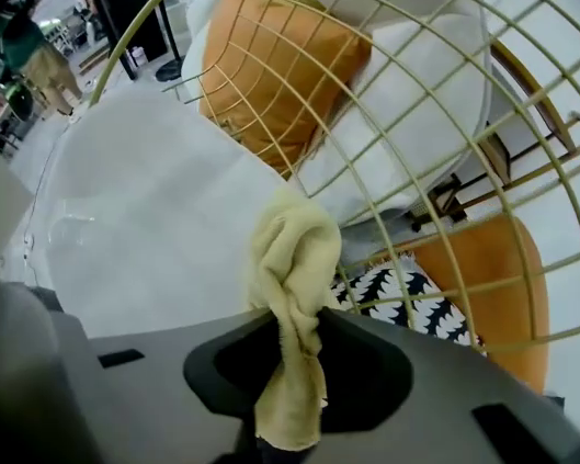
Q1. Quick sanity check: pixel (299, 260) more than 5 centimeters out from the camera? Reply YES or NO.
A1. YES

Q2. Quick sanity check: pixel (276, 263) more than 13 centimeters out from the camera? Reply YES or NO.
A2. NO

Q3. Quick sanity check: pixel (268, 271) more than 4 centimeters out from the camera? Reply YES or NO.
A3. YES

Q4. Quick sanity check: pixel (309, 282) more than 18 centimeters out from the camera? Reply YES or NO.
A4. NO

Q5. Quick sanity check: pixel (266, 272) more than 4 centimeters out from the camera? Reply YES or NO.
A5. YES

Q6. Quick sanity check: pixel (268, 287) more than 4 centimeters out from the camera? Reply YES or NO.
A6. YES

